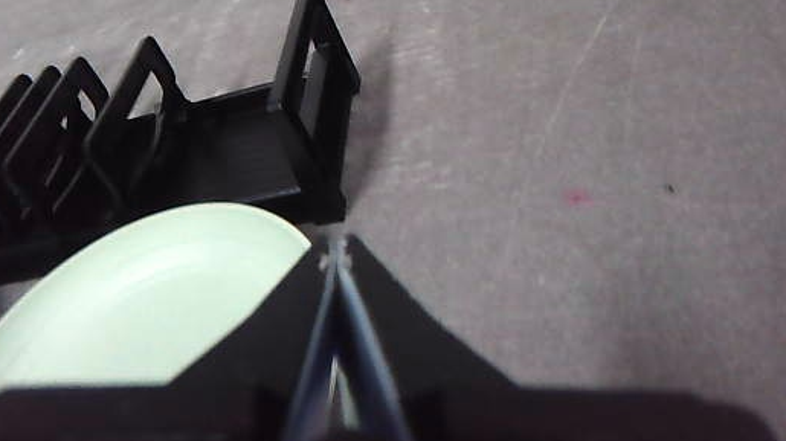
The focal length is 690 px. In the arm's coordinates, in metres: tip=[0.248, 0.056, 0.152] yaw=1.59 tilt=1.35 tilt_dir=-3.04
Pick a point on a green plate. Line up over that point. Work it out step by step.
Green plate: pixel (136, 305)
Where the gripper would land: below the picture
Gap right in the picture ≈ -0.154 m
Gap up in the picture ≈ 0.139 m
Picture right, in the arm's axes = (cos(yaw), sin(yaw)) = (cos(1.59), sin(1.59)) = (-0.019, 1.000)
Picture up, in the arm's axes = (-sin(yaw), cos(yaw)) = (-1.000, -0.019)
Move = gap right × picture right + gap up × picture up = -0.154 × (-0.019, 1.000) + 0.139 × (-1.000, -0.019) = (-0.136, -0.157) m
Goal = tip + move = (0.248, 0.056) + (-0.136, -0.157) = (0.112, -0.101) m
Length of the move = √((-0.136)² + (-0.157)²) = 0.208 m
Lined up already (within 0.02 m)? 0.208 ≥ 0.02, so no
